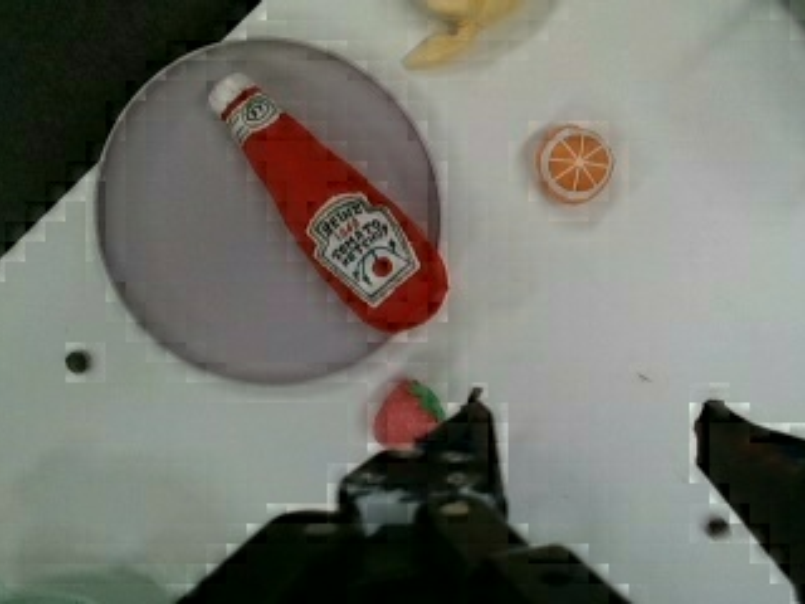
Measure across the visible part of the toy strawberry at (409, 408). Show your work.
Real size ≈ 5.2 cm
Opposite edges: (377, 441), (429, 389)
Size in pixels = √((429 − 377)² + (441 − 389)²) = 74 px
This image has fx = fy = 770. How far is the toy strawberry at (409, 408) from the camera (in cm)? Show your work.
Depth = focal length × real size ÷ size in pixels = 770 × 5.2 ÷ 74 = 54.1 cm
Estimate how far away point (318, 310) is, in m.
0.542
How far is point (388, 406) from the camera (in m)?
0.550
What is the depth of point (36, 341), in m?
0.539
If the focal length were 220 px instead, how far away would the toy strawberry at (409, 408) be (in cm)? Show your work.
Depth = focal length × real size ÷ size in pixels = 220 × 5.2 ÷ 74 = 15.5 cm
